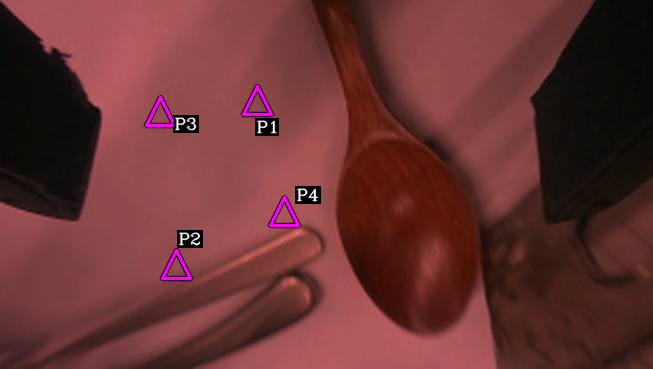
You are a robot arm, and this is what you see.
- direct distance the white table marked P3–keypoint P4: 50 mm
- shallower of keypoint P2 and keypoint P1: keypoint P1
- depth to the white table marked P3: 163 mm
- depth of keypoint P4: 170 mm
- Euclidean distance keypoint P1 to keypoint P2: 71 mm
